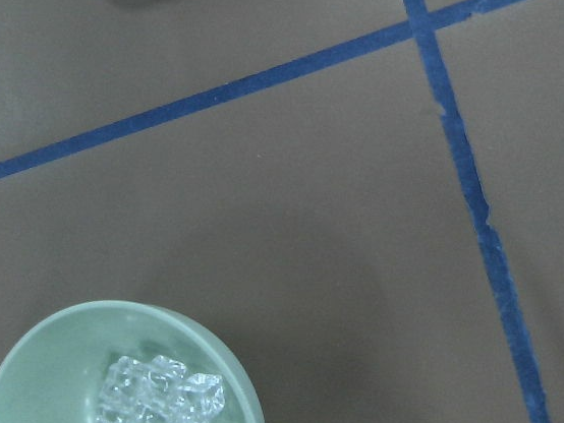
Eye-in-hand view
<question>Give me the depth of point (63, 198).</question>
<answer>28 centimeters</answer>
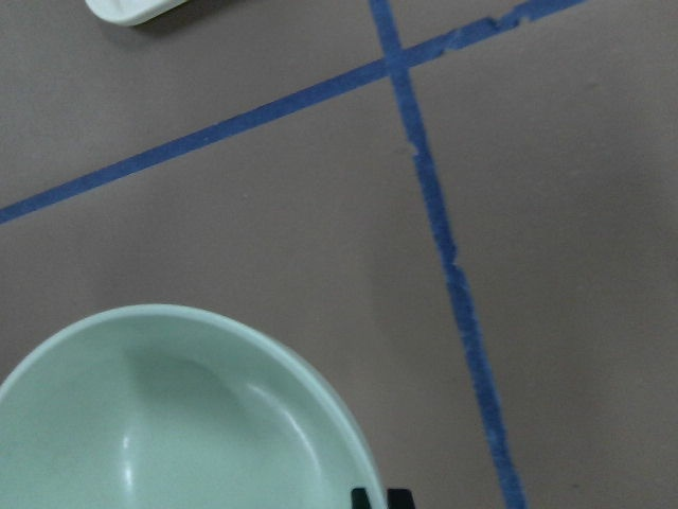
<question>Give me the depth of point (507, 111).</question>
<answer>23 centimeters</answer>
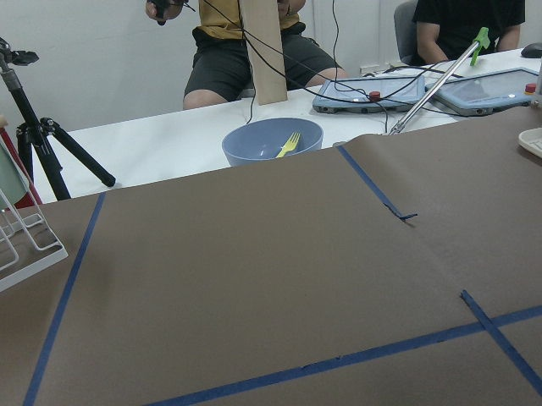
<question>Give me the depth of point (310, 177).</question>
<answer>60 centimeters</answer>
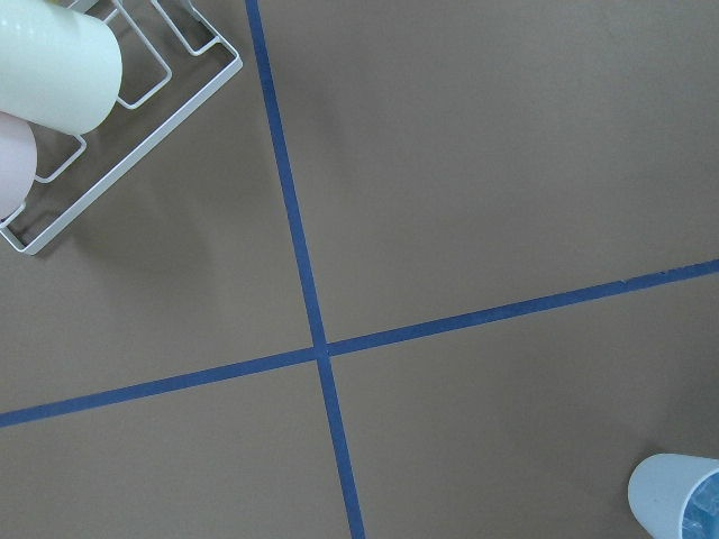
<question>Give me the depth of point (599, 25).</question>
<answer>42 centimeters</answer>
